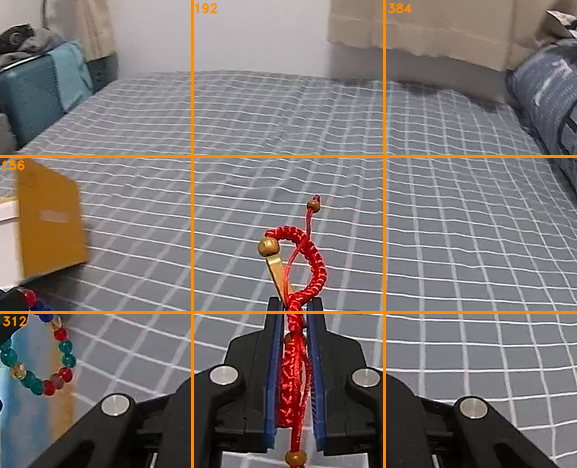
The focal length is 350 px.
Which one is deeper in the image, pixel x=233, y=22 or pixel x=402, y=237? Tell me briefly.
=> It's pixel x=233, y=22.
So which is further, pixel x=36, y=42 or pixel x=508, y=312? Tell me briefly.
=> Pixel x=36, y=42, I'd say.
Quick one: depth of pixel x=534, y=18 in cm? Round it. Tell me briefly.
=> 65cm or so.
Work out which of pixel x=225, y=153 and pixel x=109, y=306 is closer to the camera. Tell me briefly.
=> That would be pixel x=109, y=306.
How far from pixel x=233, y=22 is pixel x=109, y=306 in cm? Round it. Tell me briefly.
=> Around 100cm, point to point.
